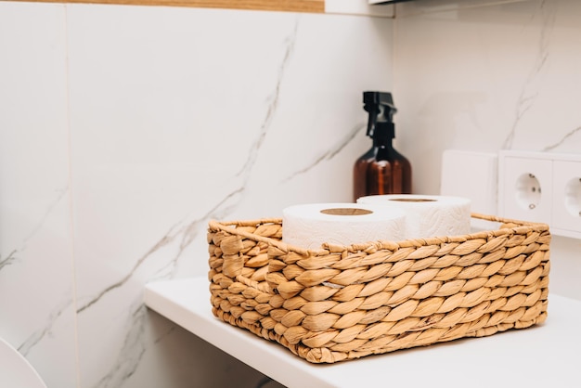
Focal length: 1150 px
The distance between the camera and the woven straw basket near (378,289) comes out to 1.08 m.
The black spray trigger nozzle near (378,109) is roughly 0.04 m across.
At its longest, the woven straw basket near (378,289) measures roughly 0.33 m.
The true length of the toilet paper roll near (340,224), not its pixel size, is 0.12 m.
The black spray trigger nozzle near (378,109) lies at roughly 1.45 m from the camera.
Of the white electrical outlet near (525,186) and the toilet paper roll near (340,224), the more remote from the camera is the white electrical outlet.
